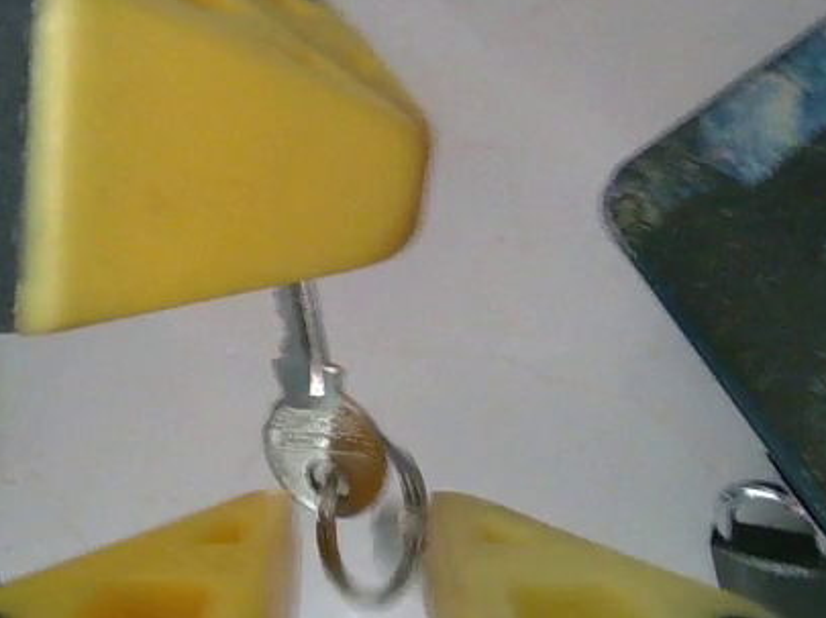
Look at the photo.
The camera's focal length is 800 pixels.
(1) Where the key is the reference, is the tiny dark padlock right or left of it in the photo?
Solution: Right.
(2) As seen in the frame, should the key be carried up or down to reach the tiny dark padlock?
Solution: Down.
(3) In this wrist-camera image, is the key closer to the camera than the tiny dark padlock or farther from it?
Solution: Closer.
